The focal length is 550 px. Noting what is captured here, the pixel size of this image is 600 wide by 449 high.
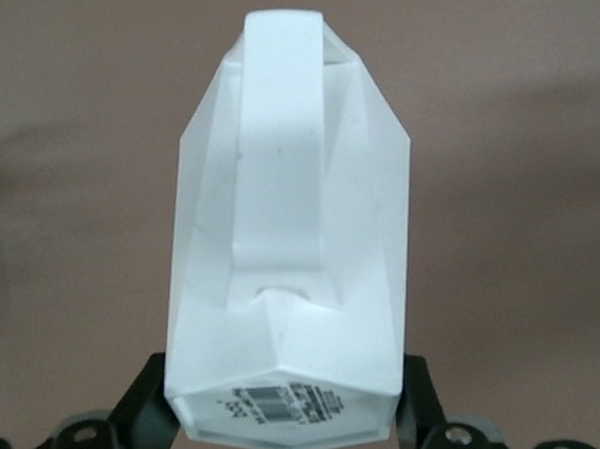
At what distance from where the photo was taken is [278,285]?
12.4 cm

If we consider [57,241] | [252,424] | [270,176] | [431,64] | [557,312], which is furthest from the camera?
[557,312]

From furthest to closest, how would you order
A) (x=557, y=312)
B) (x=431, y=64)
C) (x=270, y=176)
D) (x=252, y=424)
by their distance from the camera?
(x=557, y=312), (x=431, y=64), (x=252, y=424), (x=270, y=176)

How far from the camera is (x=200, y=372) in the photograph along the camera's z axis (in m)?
0.130

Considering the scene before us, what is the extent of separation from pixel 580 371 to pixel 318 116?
628 millimetres

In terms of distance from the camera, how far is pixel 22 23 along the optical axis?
1.624 ft

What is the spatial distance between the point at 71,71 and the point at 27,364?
0.892ft

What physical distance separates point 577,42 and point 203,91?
1.366 feet

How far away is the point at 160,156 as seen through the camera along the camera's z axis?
52.7 centimetres

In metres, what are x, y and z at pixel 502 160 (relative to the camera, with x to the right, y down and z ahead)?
(0.220, -0.070, 0.589)

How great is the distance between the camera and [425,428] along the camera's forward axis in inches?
4.89

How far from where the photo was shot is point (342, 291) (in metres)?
0.129

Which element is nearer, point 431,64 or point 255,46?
point 255,46

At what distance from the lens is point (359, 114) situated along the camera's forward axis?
0.138m

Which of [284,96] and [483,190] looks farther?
[483,190]

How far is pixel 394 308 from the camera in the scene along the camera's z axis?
0.134 m

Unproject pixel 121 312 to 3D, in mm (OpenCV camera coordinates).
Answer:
(-168, 83, 534)

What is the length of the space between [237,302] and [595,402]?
25.54 inches

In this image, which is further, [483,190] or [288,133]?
[483,190]

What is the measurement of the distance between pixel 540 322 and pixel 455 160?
21.0 centimetres

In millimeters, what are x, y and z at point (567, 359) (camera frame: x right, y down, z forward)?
(305, 154, 624)

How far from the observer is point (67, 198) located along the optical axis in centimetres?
51.6

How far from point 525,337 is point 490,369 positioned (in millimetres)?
53
